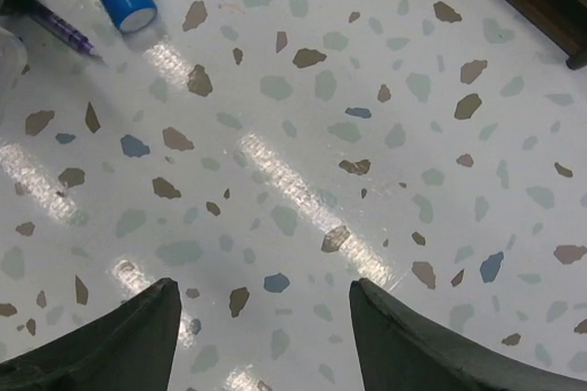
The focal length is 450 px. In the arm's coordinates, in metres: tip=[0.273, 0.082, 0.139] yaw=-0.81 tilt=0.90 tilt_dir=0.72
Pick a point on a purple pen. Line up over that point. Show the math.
Purple pen: pixel (65, 31)
Going straight down, the gripper lands at: (255, 269)
Gap right in the picture ~ -0.112 m
Gap up in the picture ~ 0.142 m
Picture right, in the arm's axes = (cos(yaw), sin(yaw)) = (cos(-0.81), sin(-0.81)) = (0.689, -0.724)
Picture up, in the arm's axes = (-sin(yaw), cos(yaw)) = (0.724, 0.689)
Move = gap right * picture right + gap up * picture up = -0.112 * (0.689, -0.724) + 0.142 * (0.724, 0.689) = (0.026, 0.179) m
New position = tip + move = (0.273, 0.082) + (0.026, 0.179) = (0.299, 0.261) m
Length of the move = sqrt(0.026**2 + 0.179**2) = 0.181 m
Lined up already (within 0.02 m)? 0.181 >= 0.02, so no
